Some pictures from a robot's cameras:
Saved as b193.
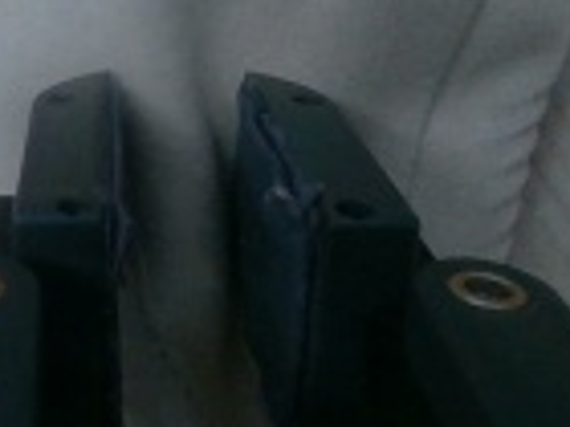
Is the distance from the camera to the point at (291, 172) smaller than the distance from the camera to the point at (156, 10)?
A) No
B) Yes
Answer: B
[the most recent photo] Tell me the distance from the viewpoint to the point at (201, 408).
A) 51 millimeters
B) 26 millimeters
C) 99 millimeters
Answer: C
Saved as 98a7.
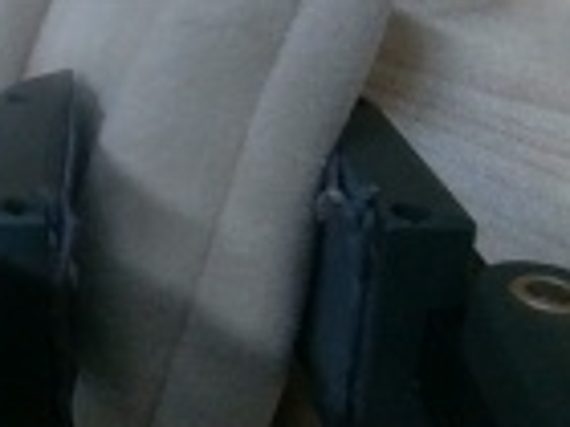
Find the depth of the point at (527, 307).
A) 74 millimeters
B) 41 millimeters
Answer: A
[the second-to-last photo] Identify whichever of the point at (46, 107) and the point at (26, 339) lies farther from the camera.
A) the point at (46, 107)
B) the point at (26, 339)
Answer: A
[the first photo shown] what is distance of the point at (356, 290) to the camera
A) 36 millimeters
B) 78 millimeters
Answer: B
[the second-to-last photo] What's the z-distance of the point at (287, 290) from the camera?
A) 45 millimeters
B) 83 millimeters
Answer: B
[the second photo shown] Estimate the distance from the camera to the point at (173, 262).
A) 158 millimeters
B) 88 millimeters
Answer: B
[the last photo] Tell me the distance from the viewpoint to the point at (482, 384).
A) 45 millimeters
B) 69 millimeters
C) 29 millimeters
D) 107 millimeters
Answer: B
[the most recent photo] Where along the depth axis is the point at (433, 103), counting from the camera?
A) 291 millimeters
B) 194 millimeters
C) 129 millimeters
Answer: C
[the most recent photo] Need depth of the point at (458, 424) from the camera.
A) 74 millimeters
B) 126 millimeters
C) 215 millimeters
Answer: A
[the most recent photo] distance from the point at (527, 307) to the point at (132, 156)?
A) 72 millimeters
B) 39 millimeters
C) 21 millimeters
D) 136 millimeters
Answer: B
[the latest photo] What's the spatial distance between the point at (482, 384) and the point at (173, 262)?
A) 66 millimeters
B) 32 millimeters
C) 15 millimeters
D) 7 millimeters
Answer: B
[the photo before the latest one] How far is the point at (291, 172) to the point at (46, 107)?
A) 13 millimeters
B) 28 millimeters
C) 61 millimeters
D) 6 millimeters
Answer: B
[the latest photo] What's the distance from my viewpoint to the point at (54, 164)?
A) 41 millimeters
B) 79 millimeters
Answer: B
